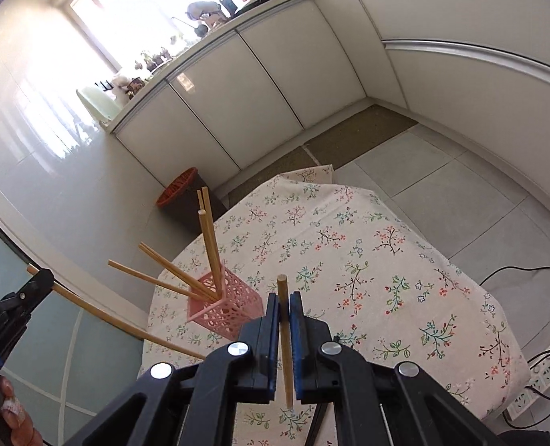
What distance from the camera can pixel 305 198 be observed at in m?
0.528

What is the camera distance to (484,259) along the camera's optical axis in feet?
1.410

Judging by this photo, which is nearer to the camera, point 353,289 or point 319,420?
point 319,420

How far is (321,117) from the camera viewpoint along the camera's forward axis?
4.012ft

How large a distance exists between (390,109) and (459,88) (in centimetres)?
64.7

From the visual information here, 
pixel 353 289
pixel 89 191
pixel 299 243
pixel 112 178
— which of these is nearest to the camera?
pixel 353 289

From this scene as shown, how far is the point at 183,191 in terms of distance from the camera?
103.7 centimetres

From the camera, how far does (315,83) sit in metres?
1.096

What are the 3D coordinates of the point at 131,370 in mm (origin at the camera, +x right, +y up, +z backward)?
(-361, -356, -454)

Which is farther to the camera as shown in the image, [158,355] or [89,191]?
[89,191]

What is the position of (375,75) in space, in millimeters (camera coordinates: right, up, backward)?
(446, 684, -908)

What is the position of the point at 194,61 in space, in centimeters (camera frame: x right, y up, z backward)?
(-37.9, 76.5, -93.5)

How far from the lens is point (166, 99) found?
1017 mm

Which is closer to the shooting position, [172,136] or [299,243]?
[299,243]

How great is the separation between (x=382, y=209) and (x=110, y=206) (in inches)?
37.81

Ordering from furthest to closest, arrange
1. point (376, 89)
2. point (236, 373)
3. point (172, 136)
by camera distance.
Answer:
point (172, 136) > point (376, 89) > point (236, 373)

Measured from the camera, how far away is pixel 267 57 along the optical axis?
3.235 ft

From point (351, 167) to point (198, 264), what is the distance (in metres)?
0.703

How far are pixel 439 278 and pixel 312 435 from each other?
250 mm

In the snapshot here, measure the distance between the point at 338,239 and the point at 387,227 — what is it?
85mm

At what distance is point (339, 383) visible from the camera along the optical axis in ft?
0.192

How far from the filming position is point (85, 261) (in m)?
0.613

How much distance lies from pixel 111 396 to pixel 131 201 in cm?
83.9
